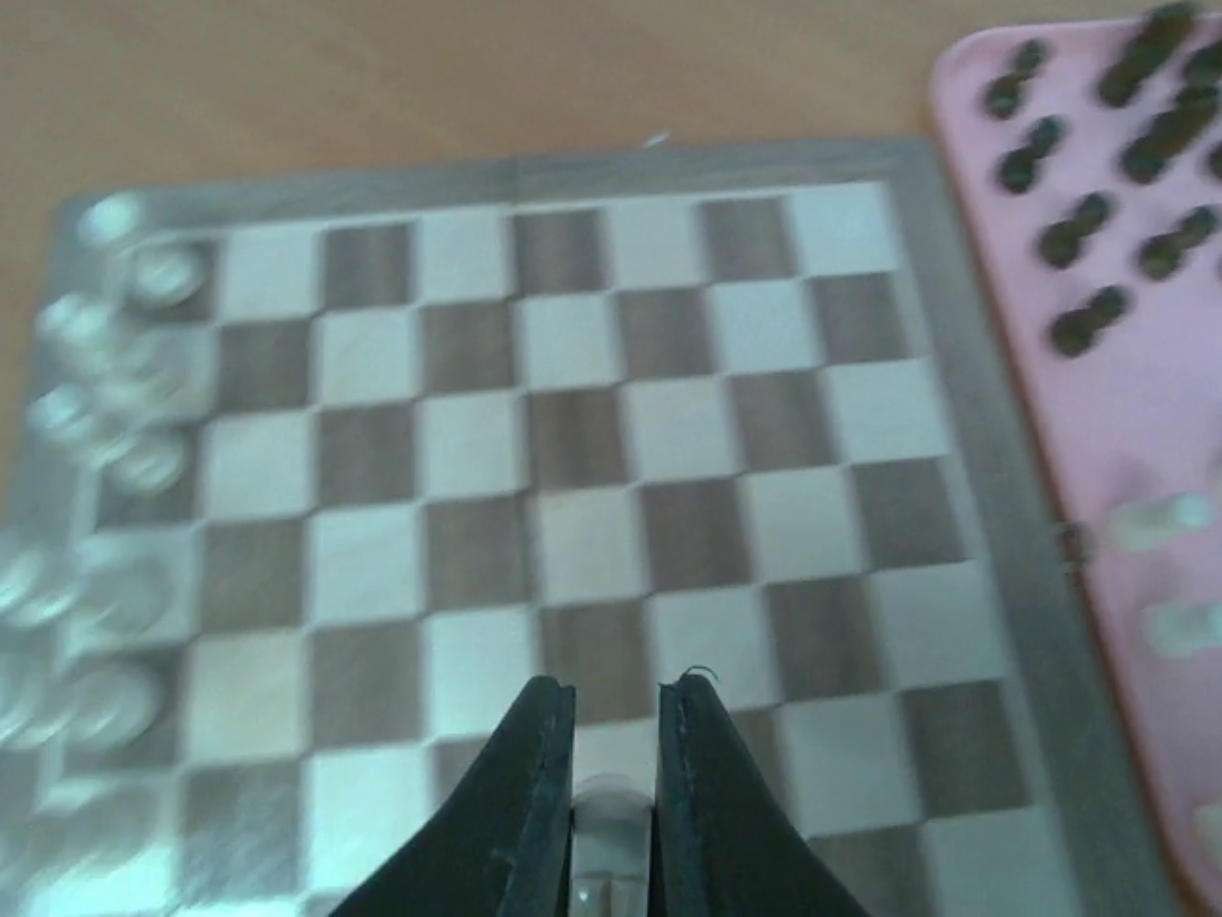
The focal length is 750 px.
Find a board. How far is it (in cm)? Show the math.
Location: (613, 421)
Opposite edges: (23, 529), (1053, 529)
Apparent span = 1053 − 23 = 1030 px
Actual span ≈ 28.2 cm
Depth = focal length × actual span ÷ apparent span = 750 × 28.2 ÷ 1030 = 20.5 cm
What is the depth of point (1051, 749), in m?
0.19
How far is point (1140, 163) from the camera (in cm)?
26.7
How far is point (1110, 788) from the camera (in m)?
0.19
